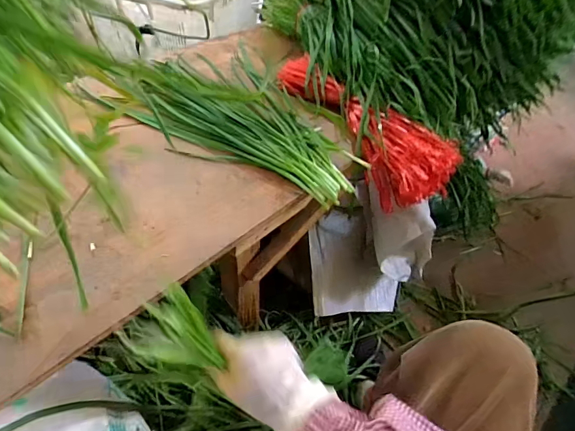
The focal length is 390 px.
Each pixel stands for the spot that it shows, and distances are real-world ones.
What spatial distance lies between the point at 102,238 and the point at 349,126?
0.381 meters

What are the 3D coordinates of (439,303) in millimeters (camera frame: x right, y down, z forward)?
(354, 206, 912)

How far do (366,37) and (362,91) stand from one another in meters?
0.106

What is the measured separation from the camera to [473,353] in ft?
1.340

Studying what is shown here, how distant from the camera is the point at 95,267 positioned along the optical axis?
0.434 metres

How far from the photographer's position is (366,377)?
71.7 cm

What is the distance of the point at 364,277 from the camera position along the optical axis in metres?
0.838

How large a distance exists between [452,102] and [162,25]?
944mm

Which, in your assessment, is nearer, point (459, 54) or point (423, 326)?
point (459, 54)

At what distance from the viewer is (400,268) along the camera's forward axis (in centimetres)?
72.9

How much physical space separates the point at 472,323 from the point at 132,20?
122.1 centimetres

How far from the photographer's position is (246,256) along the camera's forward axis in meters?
0.576

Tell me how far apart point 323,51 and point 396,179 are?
10.43 inches

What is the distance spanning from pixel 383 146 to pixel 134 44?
0.994 m

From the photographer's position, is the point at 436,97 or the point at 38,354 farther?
the point at 436,97

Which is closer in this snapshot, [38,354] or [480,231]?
[38,354]

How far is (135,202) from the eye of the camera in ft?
1.627

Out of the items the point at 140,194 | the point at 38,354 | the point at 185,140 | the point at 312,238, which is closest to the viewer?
the point at 38,354

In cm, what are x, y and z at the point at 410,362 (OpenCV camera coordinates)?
(13.9, 16.7, 44.4)

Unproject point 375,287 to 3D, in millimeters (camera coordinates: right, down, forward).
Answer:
(191, 155, 850)

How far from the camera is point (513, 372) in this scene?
0.392 metres

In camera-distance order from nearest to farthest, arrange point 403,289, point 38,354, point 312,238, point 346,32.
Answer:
point 38,354 → point 346,32 → point 312,238 → point 403,289

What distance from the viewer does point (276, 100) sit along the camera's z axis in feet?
2.101
